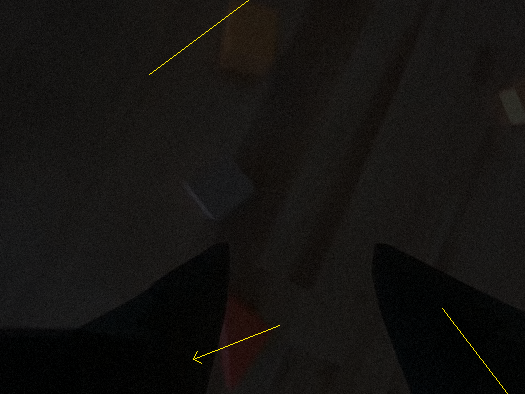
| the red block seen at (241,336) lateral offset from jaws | left 30 millimetres |
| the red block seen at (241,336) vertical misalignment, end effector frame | down 86 millimetres |
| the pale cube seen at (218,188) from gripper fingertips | 98 millimetres |
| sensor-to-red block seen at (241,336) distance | 201 millimetres |
